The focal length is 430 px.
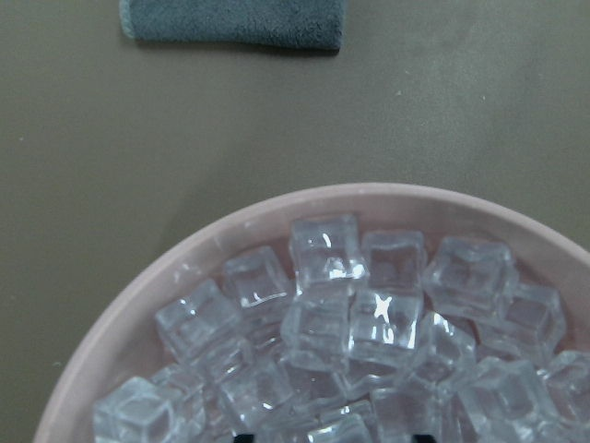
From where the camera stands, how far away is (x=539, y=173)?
0.23 m

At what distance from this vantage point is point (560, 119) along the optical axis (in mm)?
234

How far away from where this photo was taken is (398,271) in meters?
0.16

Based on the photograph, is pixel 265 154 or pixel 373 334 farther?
pixel 265 154

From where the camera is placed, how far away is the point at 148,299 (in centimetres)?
13.7

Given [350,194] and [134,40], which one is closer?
[350,194]

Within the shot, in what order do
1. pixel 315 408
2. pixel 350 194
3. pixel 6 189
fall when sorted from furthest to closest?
pixel 6 189, pixel 315 408, pixel 350 194

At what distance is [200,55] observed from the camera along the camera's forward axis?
0.795ft

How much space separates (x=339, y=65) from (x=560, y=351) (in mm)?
175

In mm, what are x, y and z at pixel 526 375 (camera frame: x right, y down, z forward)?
(85, 57, 156)

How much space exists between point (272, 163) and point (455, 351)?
0.13 m

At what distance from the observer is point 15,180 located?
0.764ft

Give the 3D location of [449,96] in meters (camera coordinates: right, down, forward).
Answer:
(0.085, -0.069, 0.237)

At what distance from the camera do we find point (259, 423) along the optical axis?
0.510 ft

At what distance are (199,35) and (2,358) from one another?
200mm

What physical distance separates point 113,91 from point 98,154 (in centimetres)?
3.7

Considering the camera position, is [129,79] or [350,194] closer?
[350,194]

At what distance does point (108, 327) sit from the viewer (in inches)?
5.09

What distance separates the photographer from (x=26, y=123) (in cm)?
23.8

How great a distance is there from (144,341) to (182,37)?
0.17 meters

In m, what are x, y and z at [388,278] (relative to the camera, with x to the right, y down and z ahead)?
(0.036, 0.022, 0.164)

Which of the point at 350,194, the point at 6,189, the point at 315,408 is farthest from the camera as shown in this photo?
the point at 6,189

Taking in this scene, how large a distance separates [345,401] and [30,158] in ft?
0.68
